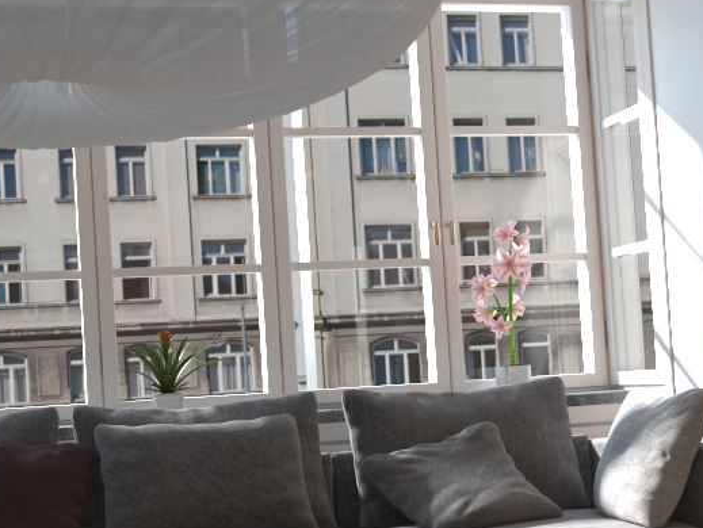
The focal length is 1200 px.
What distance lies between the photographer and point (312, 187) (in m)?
56.0

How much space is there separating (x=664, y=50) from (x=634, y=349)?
26.5 meters

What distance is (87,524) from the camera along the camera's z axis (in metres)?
3.68

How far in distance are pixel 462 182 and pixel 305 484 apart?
5151 centimetres

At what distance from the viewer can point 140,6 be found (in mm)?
1745

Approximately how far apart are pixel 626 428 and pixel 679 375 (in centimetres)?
79

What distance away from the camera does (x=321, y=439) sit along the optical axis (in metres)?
4.31

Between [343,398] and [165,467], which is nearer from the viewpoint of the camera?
[165,467]

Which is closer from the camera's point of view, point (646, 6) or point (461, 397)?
point (461, 397)

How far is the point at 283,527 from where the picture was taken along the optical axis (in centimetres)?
365

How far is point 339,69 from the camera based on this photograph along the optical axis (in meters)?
2.18

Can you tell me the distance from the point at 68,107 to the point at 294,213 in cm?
5598

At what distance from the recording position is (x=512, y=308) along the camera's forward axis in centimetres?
472

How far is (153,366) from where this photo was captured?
436 centimetres

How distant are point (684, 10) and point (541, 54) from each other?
51665 mm

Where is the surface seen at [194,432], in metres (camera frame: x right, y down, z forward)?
(-0.50, 0.54, 3.77)

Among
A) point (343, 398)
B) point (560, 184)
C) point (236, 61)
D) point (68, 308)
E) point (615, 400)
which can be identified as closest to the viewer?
point (236, 61)

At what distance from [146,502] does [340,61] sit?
1.88 metres

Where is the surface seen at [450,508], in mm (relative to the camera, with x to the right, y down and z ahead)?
(302, 748, 3637)

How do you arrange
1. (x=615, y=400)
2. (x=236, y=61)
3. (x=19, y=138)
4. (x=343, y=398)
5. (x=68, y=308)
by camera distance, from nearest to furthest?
(x=236, y=61)
(x=19, y=138)
(x=343, y=398)
(x=615, y=400)
(x=68, y=308)

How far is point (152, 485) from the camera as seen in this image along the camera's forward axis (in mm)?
3612

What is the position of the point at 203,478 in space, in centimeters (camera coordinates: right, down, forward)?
(-46, 66, 366)
